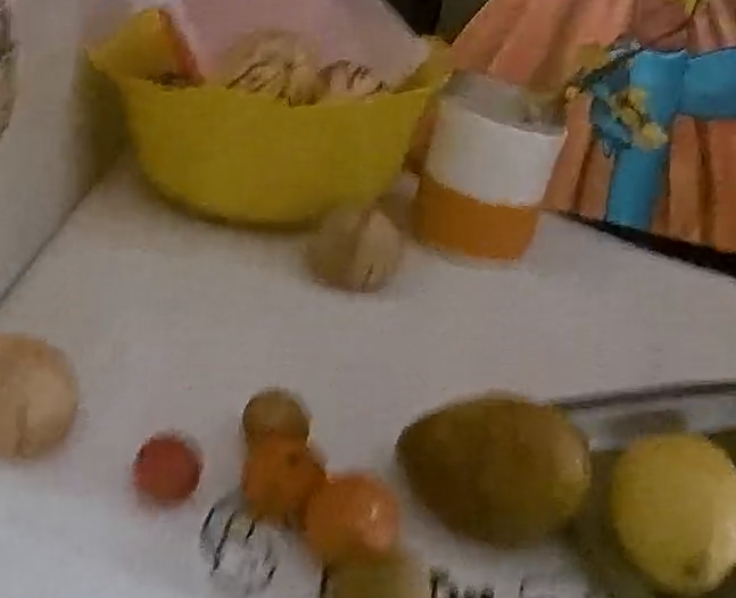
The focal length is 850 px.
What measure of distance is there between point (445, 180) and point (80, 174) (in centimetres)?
21.7

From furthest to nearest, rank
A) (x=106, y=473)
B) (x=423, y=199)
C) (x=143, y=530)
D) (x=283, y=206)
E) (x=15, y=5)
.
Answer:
(x=423, y=199)
(x=283, y=206)
(x=15, y=5)
(x=106, y=473)
(x=143, y=530)

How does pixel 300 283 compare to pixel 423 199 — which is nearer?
pixel 300 283

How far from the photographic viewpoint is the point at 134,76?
476 millimetres

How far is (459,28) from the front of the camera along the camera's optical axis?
83.0cm

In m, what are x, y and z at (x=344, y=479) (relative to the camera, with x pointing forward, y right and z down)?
(0.272, -0.007, 0.059)

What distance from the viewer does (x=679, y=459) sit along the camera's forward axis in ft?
0.955

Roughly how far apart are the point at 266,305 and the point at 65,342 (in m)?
0.106

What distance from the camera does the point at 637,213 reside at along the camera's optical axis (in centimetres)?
95.9

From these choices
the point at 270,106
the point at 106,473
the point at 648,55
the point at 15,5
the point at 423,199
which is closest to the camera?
the point at 106,473

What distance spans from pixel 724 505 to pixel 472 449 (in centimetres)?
9.7

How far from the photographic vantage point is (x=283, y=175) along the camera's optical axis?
457 millimetres

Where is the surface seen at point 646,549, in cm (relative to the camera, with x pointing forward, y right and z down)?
(28.1, 10.2, 8.3)

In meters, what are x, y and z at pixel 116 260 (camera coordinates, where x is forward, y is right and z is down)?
(0.431, -0.130, -0.022)

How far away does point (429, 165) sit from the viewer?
1.703ft

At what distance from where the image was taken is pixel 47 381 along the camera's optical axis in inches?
10.86

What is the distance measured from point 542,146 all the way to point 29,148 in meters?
0.285

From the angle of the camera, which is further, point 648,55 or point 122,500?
point 648,55

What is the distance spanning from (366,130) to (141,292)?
5.88 inches

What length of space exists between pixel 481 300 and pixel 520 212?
0.071 meters

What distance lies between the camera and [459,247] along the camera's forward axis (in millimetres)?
519

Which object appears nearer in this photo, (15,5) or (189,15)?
(15,5)

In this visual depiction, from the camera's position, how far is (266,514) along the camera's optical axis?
0.278m
